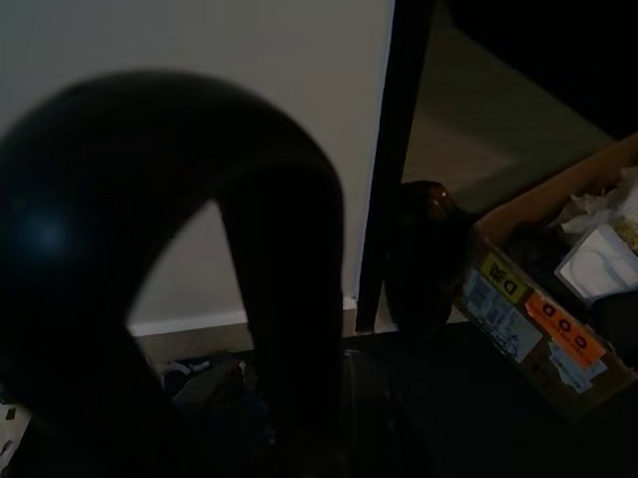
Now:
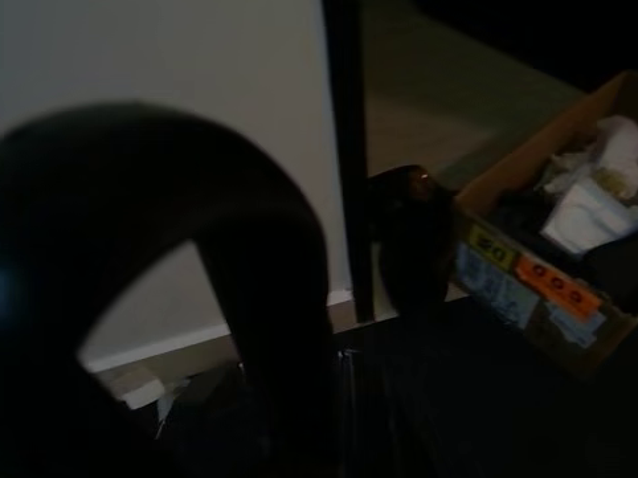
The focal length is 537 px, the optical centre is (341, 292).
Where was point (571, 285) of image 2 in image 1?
[577, 329]
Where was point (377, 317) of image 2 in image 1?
[377, 328]
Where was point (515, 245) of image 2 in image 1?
[528, 281]
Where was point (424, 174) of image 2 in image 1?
[443, 192]
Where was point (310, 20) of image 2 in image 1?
[376, 29]
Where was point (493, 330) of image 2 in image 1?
[489, 359]
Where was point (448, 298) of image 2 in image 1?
[449, 320]
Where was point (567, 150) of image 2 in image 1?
[587, 192]
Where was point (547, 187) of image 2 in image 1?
[564, 226]
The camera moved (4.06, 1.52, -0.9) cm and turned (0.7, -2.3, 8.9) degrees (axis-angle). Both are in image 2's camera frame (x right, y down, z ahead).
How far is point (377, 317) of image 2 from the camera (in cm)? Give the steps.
In image 1: (377, 328)
Lens distortion: small
With the camera's turn undone = (377, 328) rotated by (-0.7, 2.3, -8.9) degrees = (404, 327)
Parallax in x = 404 - 377 = 27 px
Pixels from centre = 404 - 341 = 63 px
Depth = (focal length * move right - pixels from centre * move ahead) / parallax = (537 * 4.06 - 63 * (-0.9)) / 27 = (2180.22 - (-56.7)) / 27 = 2236.92 / 27 = 82.8 cm
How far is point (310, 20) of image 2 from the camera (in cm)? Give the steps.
In image 1: (376, 29)
Lens distortion: small
With the camera's turn undone = (376, 29) rotated by (-0.7, 2.3, -8.9) degrees = (357, 33)
Parallax in x = 357 - 310 = 47 px
Pixels from centre = 357 - 341 = 16 px
Depth = (focal length * move right - pixels from centre * move ahead) / parallax = (537 * 4.06 - 16 * (-0.9)) / 47 = (2180.22 - (-14.4)) / 47 = 2194.62 / 47 = 46.7 cm
